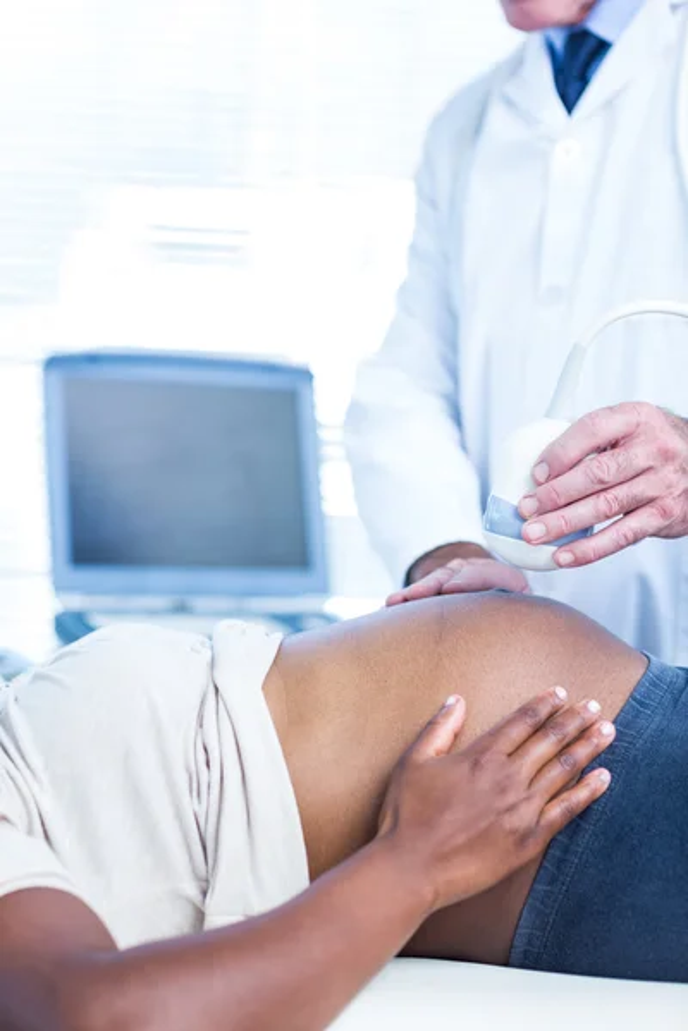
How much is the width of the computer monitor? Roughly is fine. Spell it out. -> Thirty-seven centimetres
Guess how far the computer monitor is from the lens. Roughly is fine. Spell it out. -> Two hundred sixty-six centimetres
